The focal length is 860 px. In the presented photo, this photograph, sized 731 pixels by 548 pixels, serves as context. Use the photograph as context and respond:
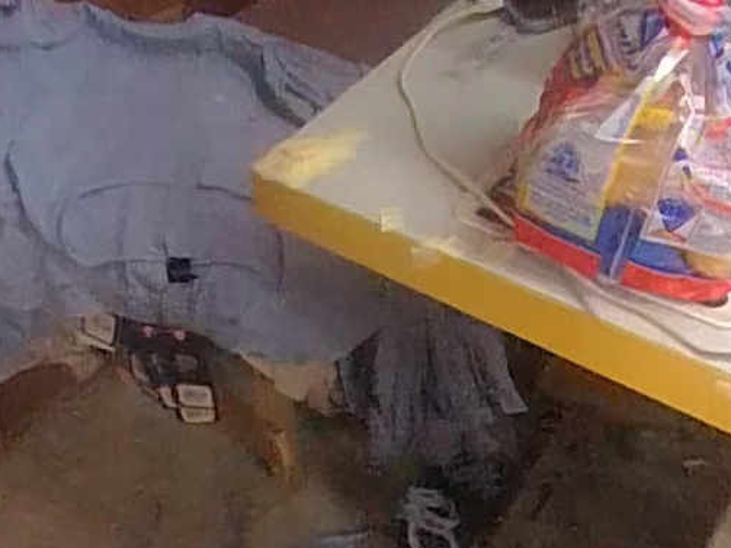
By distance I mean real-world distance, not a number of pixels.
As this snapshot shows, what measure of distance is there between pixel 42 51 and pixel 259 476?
597 mm

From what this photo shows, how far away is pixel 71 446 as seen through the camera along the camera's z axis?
3.796 feet

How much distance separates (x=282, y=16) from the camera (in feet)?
3.56

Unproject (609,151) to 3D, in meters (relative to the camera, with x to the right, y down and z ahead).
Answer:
(0.105, -0.052, 0.365)

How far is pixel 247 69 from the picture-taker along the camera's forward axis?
0.84 m

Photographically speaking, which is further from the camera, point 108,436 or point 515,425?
point 108,436

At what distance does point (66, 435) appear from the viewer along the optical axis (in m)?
1.16

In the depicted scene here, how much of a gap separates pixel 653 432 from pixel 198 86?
0.73m

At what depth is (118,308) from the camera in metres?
0.80

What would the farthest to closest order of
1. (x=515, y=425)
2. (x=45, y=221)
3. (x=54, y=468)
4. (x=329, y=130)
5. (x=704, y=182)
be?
1. (x=54, y=468)
2. (x=515, y=425)
3. (x=45, y=221)
4. (x=329, y=130)
5. (x=704, y=182)

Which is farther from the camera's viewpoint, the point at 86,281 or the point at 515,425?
the point at 515,425

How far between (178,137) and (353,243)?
1.276 feet

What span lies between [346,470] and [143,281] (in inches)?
18.74

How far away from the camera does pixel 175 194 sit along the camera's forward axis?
76.8 cm

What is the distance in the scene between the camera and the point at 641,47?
382 mm

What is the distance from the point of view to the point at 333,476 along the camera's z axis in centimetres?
113.4

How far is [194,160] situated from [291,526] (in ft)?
1.79

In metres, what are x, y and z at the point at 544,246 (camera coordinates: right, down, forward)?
(0.085, -0.013, 0.408)

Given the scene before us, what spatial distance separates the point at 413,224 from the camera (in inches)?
17.26

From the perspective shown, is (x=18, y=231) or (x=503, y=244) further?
(x=18, y=231)

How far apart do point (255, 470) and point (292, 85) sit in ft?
1.75

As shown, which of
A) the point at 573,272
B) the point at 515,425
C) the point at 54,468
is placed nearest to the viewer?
the point at 573,272

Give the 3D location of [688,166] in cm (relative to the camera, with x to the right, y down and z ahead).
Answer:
(13.2, -4.4, 34.8)
